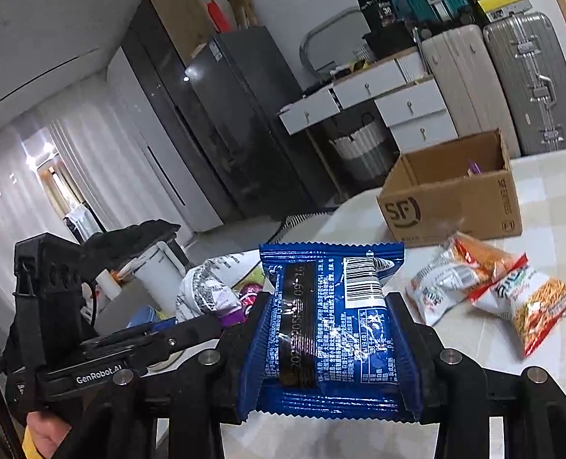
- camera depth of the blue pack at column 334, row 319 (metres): 0.10
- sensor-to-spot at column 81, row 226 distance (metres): 3.20
